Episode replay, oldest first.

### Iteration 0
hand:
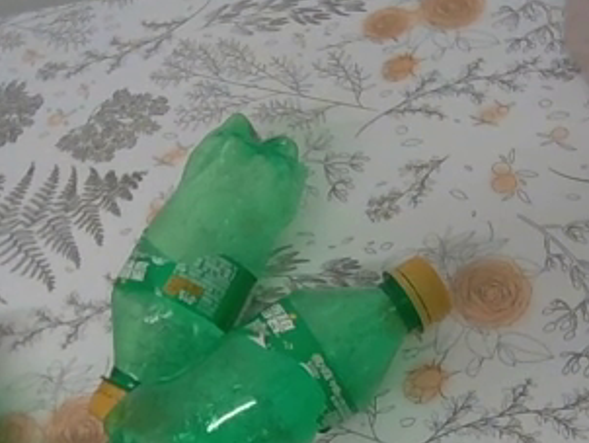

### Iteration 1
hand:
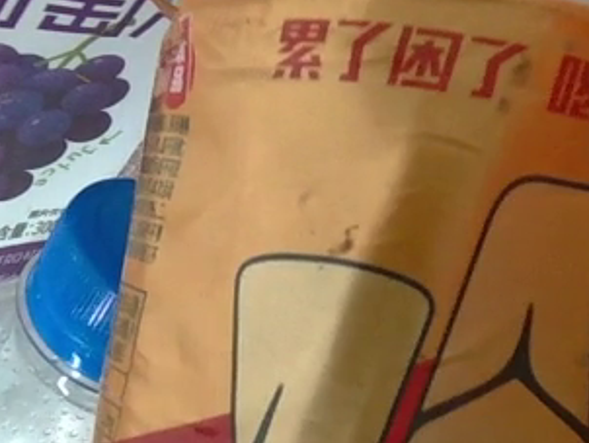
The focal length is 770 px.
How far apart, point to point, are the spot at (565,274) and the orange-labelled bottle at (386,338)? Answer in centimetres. 1.6 cm
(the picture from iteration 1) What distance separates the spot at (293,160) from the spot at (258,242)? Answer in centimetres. 0.7 cm
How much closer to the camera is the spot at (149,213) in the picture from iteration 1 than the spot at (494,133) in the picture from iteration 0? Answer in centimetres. 35.2 cm
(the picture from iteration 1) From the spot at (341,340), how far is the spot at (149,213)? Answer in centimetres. 2.3 cm
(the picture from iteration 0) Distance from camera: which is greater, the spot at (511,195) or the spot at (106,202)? The spot at (106,202)
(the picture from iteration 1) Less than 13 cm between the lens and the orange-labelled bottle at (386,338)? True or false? True
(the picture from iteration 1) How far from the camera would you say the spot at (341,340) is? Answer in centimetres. 6.0 cm
